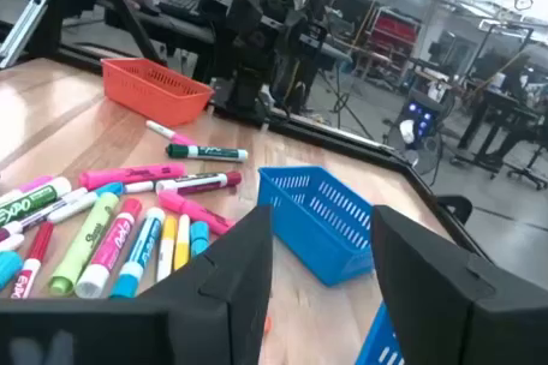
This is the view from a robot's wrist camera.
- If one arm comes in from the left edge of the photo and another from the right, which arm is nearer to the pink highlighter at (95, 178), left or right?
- left
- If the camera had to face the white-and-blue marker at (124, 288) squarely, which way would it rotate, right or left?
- left
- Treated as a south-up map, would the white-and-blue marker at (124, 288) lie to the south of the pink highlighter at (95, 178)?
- no
